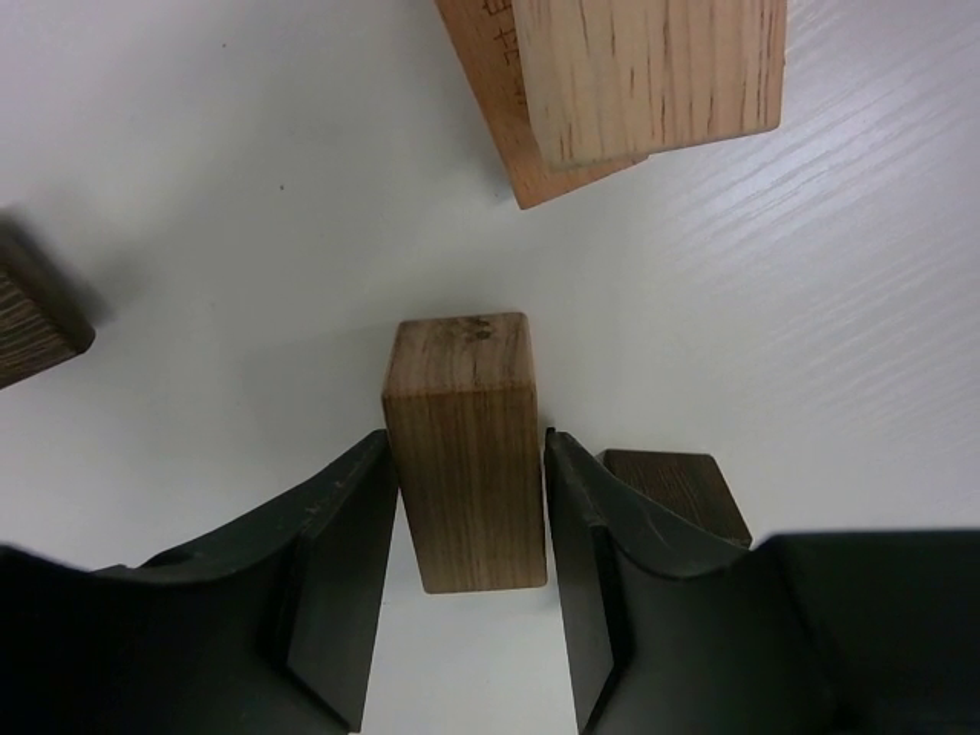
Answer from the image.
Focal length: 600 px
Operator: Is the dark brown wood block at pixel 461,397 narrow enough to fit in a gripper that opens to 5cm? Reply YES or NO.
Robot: YES
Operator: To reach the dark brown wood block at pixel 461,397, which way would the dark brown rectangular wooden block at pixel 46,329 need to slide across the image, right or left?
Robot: right
